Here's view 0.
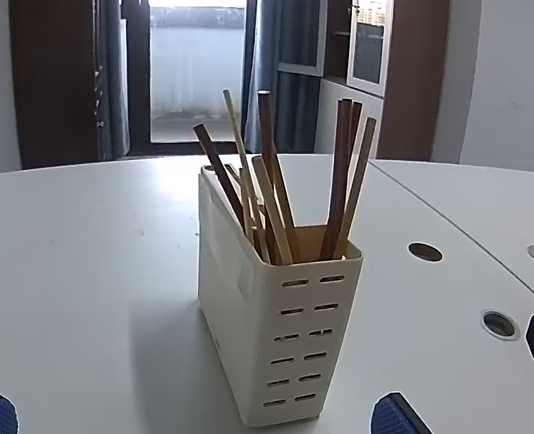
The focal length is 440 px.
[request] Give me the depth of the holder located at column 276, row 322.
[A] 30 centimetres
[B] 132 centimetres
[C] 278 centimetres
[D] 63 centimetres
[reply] [A] 30 centimetres
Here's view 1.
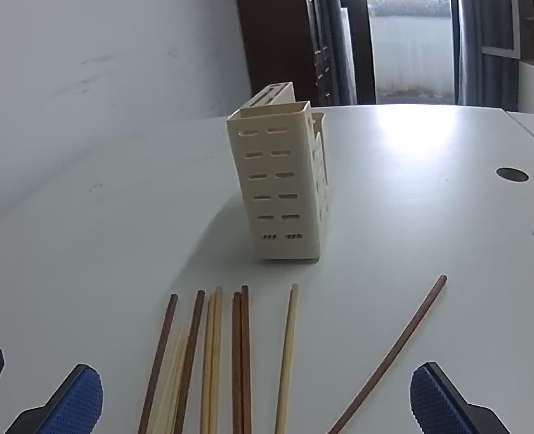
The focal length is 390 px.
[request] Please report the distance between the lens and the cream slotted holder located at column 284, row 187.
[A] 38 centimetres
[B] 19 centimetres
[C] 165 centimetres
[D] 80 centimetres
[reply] [A] 38 centimetres
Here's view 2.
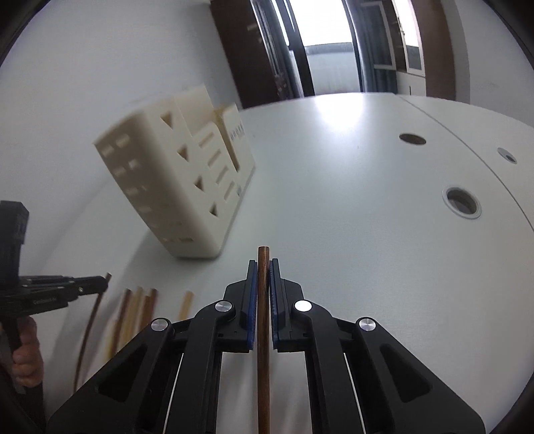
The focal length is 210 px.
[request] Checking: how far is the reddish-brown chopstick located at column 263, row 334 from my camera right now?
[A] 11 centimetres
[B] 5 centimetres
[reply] [A] 11 centimetres
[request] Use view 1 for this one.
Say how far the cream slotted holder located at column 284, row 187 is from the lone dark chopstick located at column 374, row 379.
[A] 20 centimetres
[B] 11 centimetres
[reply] [A] 20 centimetres
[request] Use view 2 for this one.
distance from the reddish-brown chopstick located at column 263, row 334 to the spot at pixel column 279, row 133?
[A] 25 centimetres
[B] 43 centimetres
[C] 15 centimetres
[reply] [B] 43 centimetres
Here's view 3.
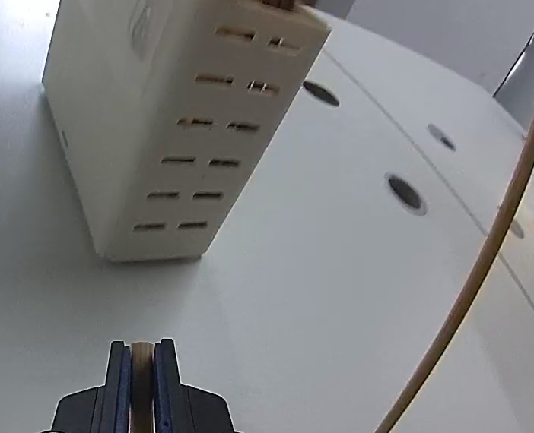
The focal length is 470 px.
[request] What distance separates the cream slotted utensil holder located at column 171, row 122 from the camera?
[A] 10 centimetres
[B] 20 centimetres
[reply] [B] 20 centimetres
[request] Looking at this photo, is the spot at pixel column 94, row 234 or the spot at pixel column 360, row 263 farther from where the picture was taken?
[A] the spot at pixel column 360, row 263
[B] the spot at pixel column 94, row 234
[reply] [A] the spot at pixel column 360, row 263
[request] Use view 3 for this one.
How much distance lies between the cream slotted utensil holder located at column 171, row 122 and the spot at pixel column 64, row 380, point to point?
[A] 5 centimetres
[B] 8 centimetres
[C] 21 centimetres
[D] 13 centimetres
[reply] [D] 13 centimetres
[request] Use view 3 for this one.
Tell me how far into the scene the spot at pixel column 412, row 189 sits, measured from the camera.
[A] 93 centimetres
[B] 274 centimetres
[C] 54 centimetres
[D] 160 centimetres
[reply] [C] 54 centimetres
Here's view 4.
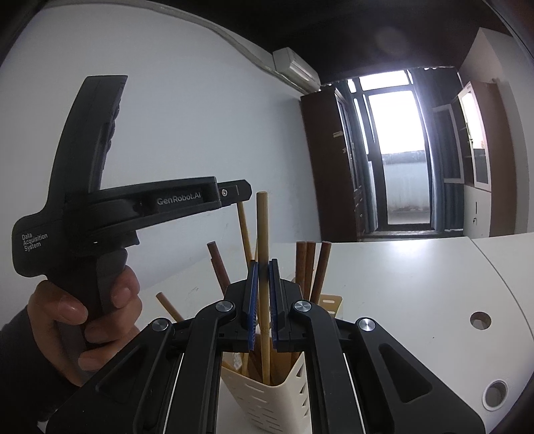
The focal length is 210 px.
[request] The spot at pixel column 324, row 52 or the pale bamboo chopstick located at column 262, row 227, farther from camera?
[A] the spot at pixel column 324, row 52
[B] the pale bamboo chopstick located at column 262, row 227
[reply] [A] the spot at pixel column 324, row 52
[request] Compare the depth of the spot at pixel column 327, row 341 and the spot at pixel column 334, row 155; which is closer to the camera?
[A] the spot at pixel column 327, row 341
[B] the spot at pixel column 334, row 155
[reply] [A] the spot at pixel column 327, row 341
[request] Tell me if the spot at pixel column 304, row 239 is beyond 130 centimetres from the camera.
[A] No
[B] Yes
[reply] [B] Yes
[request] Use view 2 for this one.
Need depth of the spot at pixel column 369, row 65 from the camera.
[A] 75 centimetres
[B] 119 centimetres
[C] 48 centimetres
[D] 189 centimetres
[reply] [D] 189 centimetres
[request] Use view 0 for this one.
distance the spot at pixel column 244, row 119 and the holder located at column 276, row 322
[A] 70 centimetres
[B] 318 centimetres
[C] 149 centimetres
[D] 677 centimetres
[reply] [B] 318 centimetres
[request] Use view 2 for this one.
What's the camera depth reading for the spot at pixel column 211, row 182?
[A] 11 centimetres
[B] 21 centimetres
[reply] [B] 21 centimetres
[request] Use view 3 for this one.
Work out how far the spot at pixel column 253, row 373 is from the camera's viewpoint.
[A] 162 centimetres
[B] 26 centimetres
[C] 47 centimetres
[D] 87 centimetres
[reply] [B] 26 centimetres
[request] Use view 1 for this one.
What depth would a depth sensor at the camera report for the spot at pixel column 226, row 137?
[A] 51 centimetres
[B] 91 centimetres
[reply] [B] 91 centimetres
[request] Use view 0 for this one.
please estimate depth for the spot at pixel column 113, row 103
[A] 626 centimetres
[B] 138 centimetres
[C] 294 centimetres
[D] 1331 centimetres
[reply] [C] 294 centimetres
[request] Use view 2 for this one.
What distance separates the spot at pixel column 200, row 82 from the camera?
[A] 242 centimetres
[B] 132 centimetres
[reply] [B] 132 centimetres
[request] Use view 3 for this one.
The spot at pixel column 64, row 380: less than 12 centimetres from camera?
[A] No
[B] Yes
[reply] [A] No
